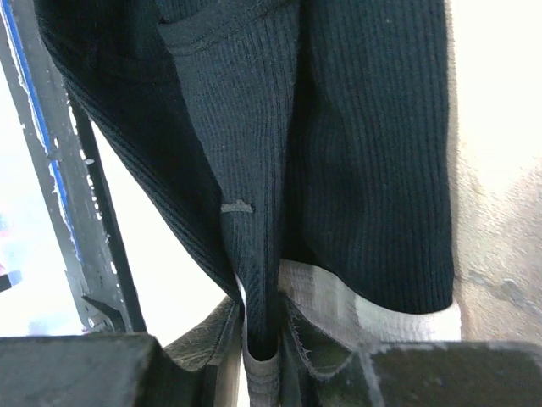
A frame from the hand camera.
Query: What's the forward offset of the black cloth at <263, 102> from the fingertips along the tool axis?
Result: 1.7 centimeters
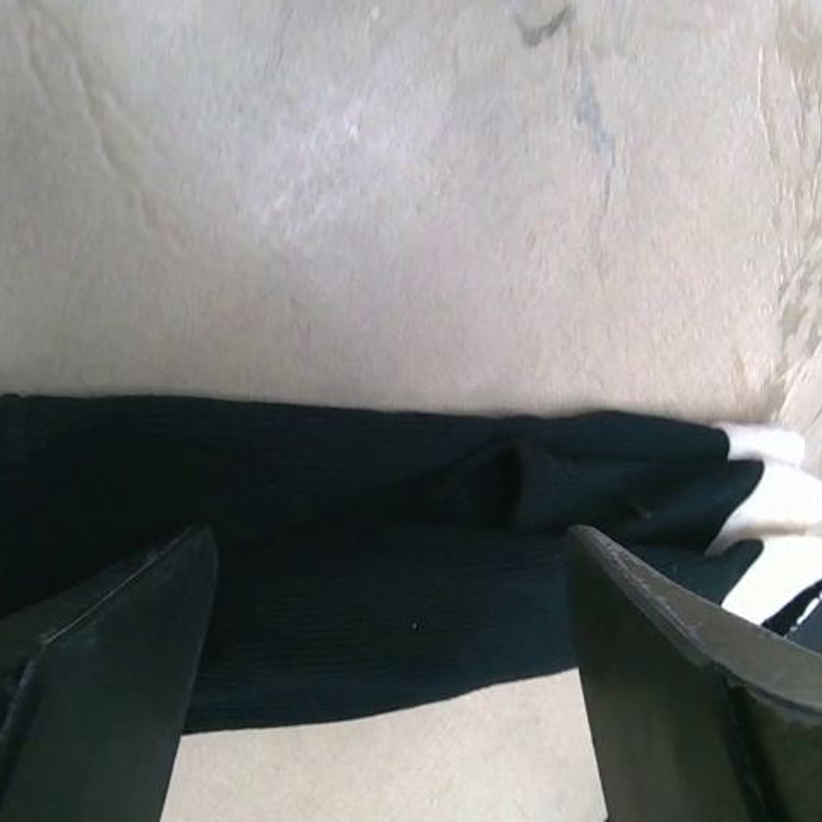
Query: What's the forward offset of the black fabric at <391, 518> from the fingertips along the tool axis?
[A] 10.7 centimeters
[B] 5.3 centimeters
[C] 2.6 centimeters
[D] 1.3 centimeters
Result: [D]
